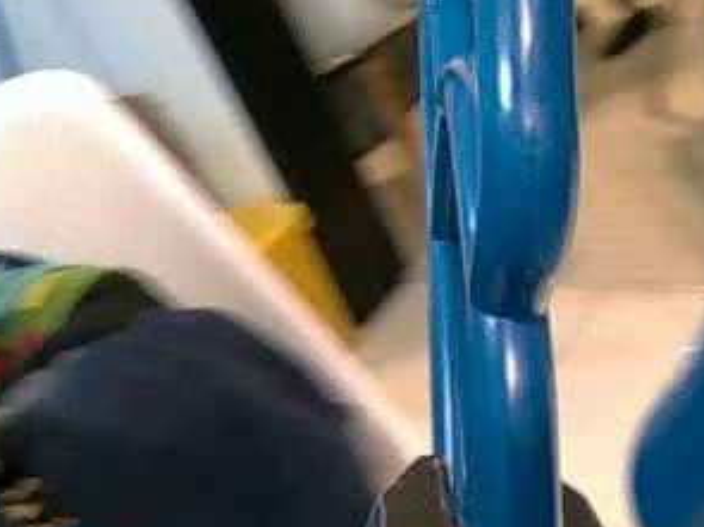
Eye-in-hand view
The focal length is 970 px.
range to the blue bar at pixel (495, 146) - 6.1 cm
the spot at pixel (20, 349) range from camera - 42.3 cm
distance camera to the spot at pixel (528, 118) - 6.1 cm
distance the blue bar at pixel (495, 146) to the spot at pixel (528, 118) - 0.3 cm
depth at the spot at pixel (242, 244) - 57.9 cm
closer one (the spot at pixel (106, 287), the spot at pixel (89, 239)) - The spot at pixel (106, 287)
spatial distance the spot at pixel (89, 239) to the spot at pixel (87, 361) - 22.5 cm
